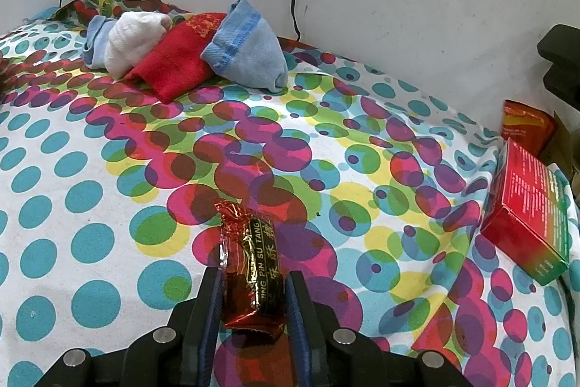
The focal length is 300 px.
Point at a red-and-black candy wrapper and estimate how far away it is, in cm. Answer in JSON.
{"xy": [251, 276], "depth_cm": 11.0}
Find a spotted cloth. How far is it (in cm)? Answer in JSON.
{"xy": [59, 213], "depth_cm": 14.6}
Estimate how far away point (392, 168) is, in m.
0.185
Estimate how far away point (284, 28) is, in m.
0.290
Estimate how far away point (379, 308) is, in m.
0.125
